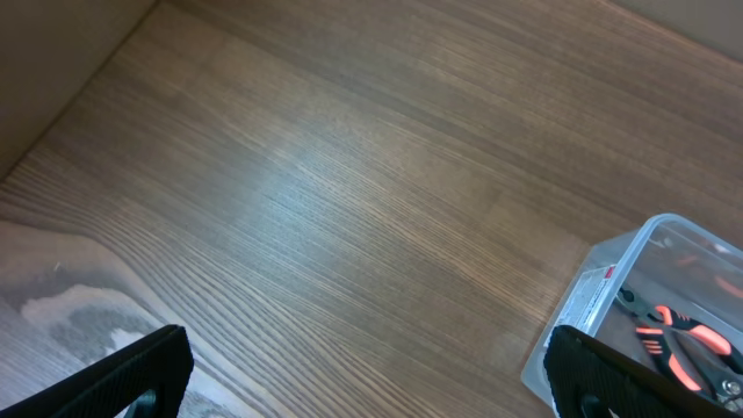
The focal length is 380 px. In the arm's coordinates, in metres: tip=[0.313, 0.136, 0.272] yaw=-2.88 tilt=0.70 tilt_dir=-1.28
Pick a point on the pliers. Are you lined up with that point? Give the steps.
Pliers: pixel (662, 323)
Where the gripper would land if lowered vertically: (377, 313)
Offset right in the image ~ 0.278 m
Offset up in the image ~ -0.008 m
Image right, in the arm's axes = (cos(yaw), sin(yaw)) = (cos(-2.88), sin(-2.88)) = (-0.966, -0.259)
Image up, in the arm's axes = (-sin(yaw), cos(yaw)) = (0.259, -0.966)
Move = offset right * image right + offset up * image up = 0.278 * (-0.966, -0.259) + (-0.008) * (0.259, -0.966) = (-0.271, -0.064) m
Target = tip + move = (0.313, 0.136) + (-0.271, -0.064) = (0.042, 0.072) m
Distance to move = sqrt((-0.271)**2 + (-0.064)**2) = 0.278 m
Lined up (within 0.02 m)? 0.278 >= 0.02, so no
